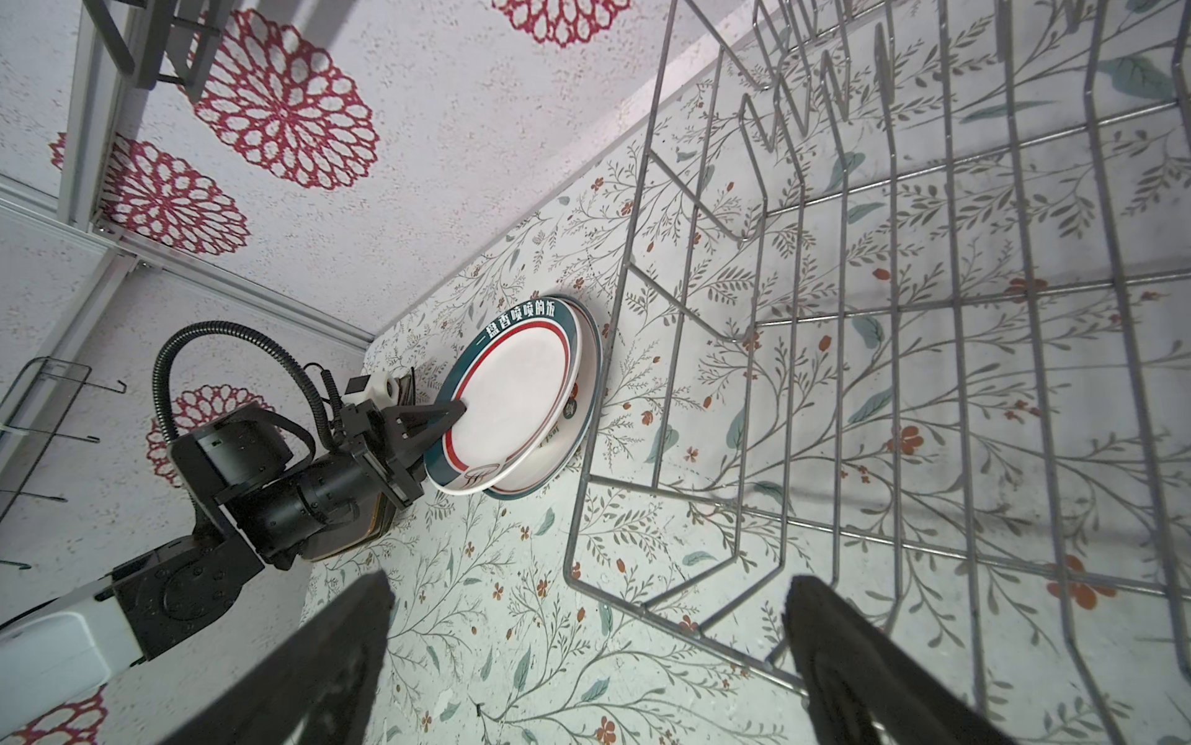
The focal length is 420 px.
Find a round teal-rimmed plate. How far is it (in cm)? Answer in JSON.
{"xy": [515, 370], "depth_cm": 43.5}
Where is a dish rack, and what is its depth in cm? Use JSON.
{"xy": [858, 73], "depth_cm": 31.8}
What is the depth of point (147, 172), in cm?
56.7
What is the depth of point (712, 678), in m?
0.245
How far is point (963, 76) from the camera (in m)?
0.266
